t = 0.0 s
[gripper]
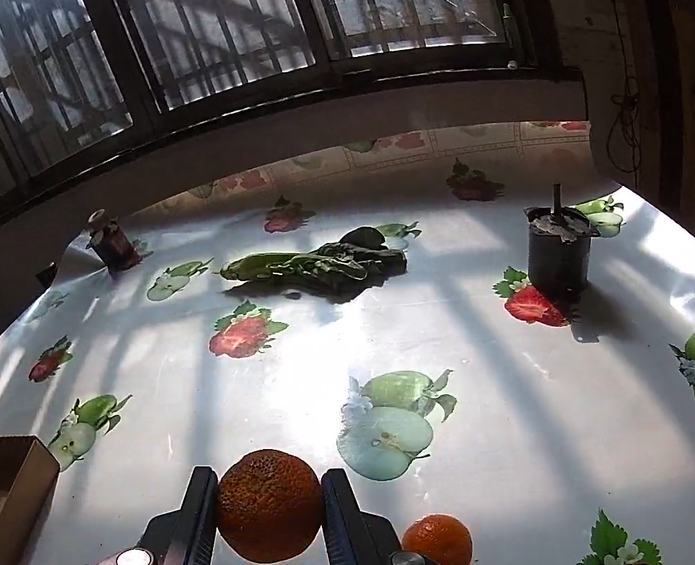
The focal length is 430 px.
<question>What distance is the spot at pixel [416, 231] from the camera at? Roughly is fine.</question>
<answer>19 inches</answer>
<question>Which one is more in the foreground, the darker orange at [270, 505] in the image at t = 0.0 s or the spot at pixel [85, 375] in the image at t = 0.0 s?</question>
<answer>The darker orange at [270, 505] in the image at t = 0.0 s</answer>
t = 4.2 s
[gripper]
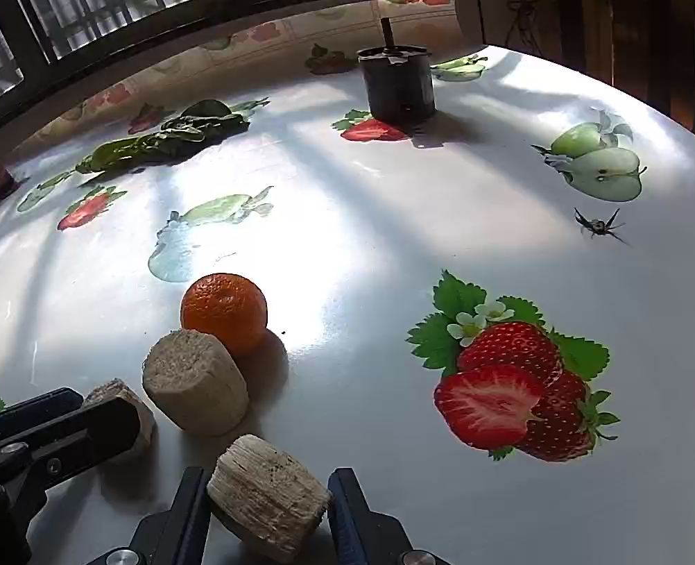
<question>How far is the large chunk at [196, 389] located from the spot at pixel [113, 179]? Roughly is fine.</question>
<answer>14 inches</answer>
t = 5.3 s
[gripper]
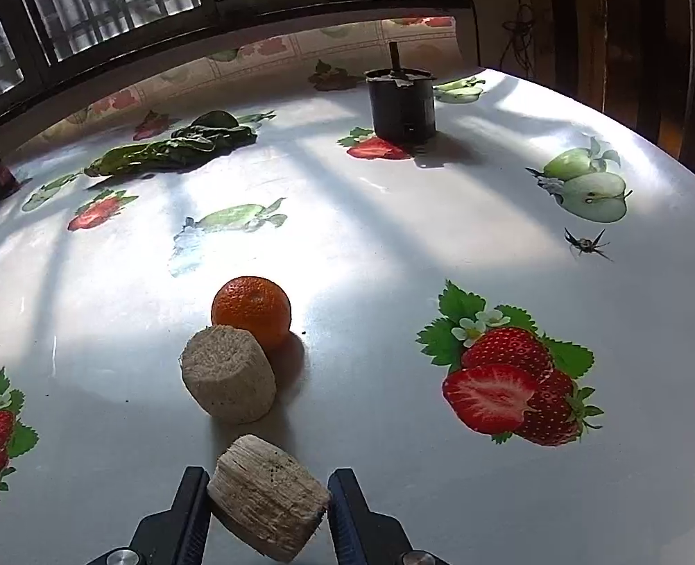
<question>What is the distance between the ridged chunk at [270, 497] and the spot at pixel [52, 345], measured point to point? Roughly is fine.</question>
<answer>8 inches</answer>
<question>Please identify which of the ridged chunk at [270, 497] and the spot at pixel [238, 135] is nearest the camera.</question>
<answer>The ridged chunk at [270, 497]</answer>
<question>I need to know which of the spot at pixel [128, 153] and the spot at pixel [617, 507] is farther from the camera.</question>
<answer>The spot at pixel [128, 153]</answer>
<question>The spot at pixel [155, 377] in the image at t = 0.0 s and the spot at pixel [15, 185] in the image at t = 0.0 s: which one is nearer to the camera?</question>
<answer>The spot at pixel [155, 377] in the image at t = 0.0 s</answer>
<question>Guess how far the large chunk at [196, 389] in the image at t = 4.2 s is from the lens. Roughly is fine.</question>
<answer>5 inches</answer>
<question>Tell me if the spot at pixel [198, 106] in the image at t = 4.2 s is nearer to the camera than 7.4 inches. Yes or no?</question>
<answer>No</answer>
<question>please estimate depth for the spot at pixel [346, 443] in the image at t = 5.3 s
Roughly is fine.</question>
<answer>6 inches</answer>
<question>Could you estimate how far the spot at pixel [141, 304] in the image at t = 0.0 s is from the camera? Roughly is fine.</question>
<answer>19 inches</answer>
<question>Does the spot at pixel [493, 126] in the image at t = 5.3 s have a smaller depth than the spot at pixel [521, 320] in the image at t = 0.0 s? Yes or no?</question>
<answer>No</answer>
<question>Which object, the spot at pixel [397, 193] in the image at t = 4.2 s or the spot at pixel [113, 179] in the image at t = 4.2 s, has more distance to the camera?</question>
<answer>The spot at pixel [113, 179] in the image at t = 4.2 s</answer>
